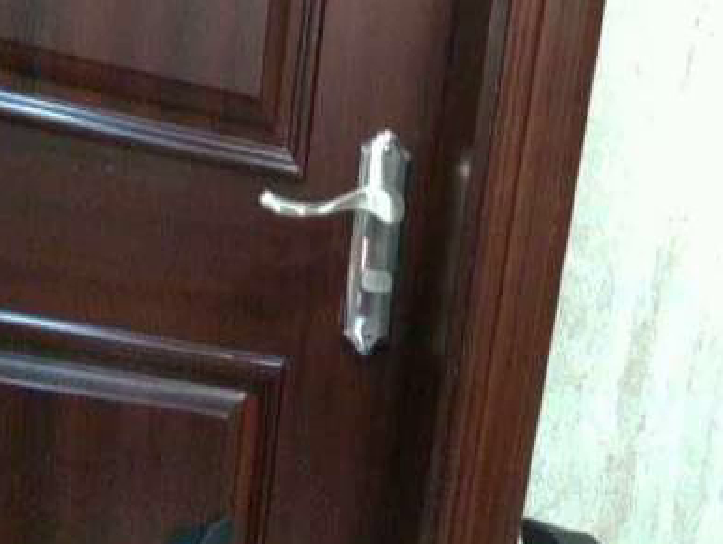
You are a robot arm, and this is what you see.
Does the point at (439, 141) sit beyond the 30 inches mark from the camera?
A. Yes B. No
B
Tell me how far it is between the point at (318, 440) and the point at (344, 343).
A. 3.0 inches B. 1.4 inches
A
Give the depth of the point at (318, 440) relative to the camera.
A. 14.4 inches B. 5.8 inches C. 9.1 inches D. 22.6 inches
D
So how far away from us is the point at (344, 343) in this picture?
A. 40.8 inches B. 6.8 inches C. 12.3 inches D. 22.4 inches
D
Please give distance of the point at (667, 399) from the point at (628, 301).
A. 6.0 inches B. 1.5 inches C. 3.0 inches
C
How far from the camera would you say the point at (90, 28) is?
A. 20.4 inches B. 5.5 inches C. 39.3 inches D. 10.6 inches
A
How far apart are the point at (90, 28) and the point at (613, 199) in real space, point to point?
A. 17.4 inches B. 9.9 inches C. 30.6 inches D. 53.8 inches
A
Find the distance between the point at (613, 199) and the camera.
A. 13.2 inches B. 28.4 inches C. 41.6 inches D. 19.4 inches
D
